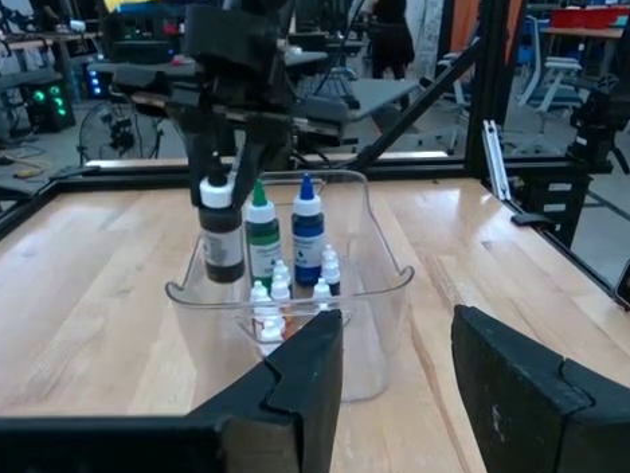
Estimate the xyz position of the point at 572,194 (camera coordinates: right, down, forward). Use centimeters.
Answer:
(48.3, -8.0, 77.2)

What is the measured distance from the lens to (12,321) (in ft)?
1.45

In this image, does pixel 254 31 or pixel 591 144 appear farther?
pixel 591 144

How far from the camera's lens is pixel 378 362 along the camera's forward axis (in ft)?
1.02

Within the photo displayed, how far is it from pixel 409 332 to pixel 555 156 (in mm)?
606

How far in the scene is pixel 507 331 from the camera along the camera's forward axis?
0.08 meters

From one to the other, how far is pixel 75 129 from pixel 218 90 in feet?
14.97

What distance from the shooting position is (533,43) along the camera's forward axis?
312.8 centimetres

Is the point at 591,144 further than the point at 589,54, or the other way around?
the point at 589,54

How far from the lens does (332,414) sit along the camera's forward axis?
86mm

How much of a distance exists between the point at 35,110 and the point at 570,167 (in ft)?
14.97

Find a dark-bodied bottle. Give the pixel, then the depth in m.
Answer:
[223, 235], 0.341 m

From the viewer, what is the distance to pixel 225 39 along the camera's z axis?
288 millimetres

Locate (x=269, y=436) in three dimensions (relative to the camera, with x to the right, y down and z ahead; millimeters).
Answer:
(-5, 22, 48)

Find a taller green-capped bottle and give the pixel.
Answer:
(263, 234)

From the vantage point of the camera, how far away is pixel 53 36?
401.9cm

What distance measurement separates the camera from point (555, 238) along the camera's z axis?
54.6cm

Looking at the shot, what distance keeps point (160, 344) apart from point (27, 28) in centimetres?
468.1

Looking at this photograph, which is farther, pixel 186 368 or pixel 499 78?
pixel 499 78
